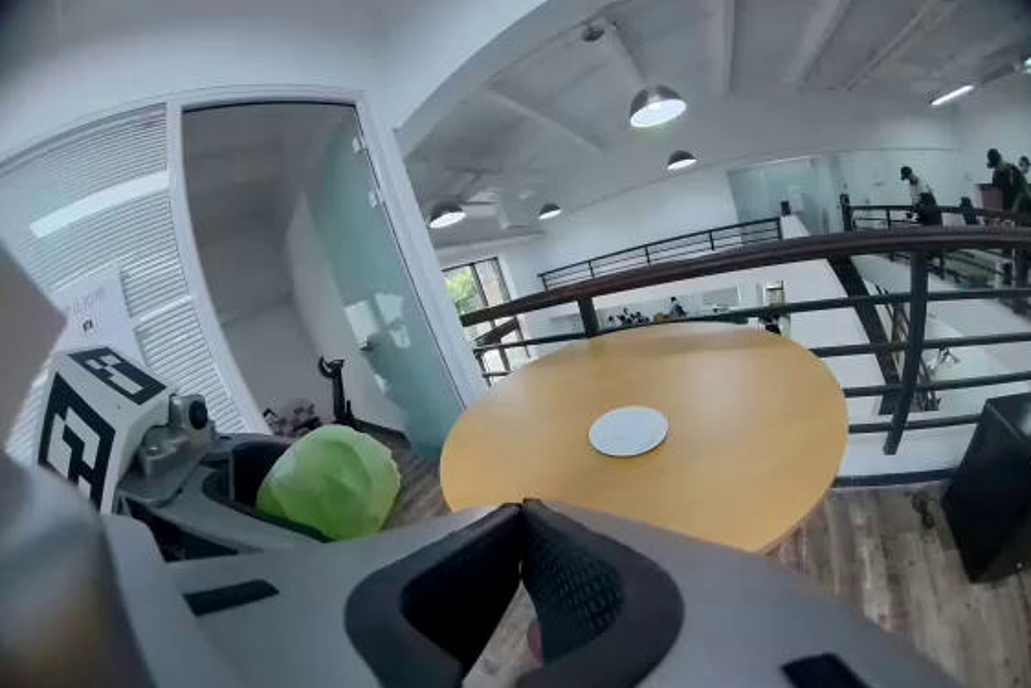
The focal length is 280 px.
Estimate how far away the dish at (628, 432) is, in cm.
54.6
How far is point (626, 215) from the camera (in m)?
5.786
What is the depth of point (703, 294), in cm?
536.5
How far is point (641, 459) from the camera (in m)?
0.443
